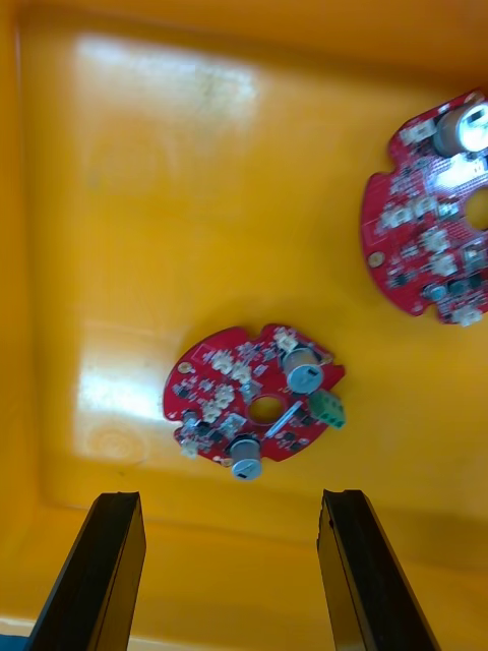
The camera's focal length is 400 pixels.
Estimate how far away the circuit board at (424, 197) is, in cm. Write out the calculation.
True size ~ 8.0 cm
Opposite edges: (424, 113), (424, 310)
Size in the image = 310 - 113 = 197 px
Distance from the camera = focal length * true size / size in the image = 400 * 8.0 / 197 = 16.2 cm
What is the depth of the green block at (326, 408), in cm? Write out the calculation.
True size ~ 2.0 cm
Opposite edges: (308, 399), (344, 417)
Size in the image = sqrt((344 - 308)**2 + (417 - 399)**2) = 40 px
Distance from the camera = focal length * true size / size in the image = 400 * 2.0 / 40 = 20.0 cm
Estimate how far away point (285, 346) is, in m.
0.18
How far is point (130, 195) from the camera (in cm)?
17.8
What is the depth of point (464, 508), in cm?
23.9
